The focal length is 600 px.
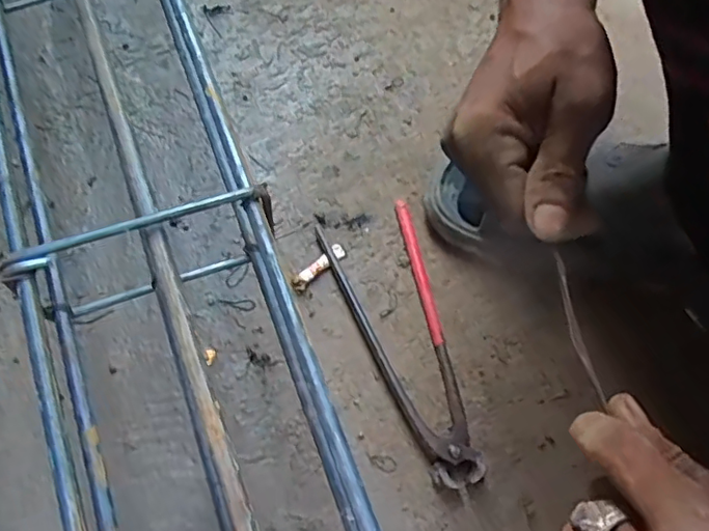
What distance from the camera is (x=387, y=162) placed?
19.70 inches

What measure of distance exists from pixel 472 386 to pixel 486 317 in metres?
0.053

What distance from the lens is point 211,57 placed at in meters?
0.530

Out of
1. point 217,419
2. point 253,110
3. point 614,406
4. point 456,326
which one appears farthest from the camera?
point 253,110

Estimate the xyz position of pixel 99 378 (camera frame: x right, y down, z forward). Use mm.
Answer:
(-183, 81, 420)

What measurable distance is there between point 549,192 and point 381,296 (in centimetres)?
21.8

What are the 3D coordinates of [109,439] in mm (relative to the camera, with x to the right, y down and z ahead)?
(-170, 121, 407)

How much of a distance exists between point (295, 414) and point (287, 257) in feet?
0.393

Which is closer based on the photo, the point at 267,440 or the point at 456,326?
the point at 267,440

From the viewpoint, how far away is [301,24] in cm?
54.4

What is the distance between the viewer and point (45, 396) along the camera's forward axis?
0.901 ft

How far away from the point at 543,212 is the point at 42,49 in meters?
0.490

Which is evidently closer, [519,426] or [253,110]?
[519,426]

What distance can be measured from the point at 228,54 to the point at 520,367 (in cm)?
36.3

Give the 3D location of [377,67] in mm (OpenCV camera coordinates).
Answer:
(20, -175, 531)

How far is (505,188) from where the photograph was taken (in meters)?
0.265

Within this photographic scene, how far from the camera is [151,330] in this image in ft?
1.445

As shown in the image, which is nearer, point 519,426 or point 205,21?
point 519,426

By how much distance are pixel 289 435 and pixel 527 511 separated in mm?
167

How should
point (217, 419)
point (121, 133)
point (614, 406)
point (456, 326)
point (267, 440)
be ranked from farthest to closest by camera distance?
point (456, 326) > point (267, 440) > point (121, 133) > point (217, 419) > point (614, 406)

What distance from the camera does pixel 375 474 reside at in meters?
0.408

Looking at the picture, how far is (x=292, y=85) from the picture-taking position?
0.524 m

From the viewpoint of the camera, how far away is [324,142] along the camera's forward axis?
1.645 ft
